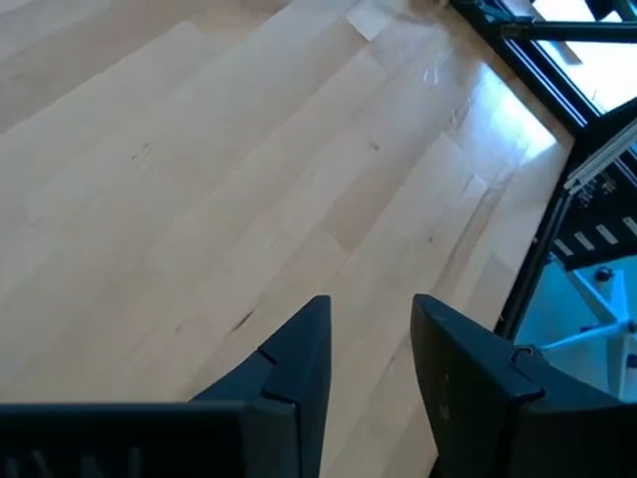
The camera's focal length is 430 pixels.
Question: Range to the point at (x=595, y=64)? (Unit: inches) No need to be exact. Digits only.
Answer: 30

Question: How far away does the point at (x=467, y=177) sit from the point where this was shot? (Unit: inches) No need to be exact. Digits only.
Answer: 21

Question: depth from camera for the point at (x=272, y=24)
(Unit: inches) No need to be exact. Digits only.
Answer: 19

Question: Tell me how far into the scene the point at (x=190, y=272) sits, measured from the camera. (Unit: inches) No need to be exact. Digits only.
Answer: 14

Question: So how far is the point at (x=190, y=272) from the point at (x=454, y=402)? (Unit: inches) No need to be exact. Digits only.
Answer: 12

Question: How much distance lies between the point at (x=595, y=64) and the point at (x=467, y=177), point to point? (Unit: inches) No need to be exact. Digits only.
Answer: 18

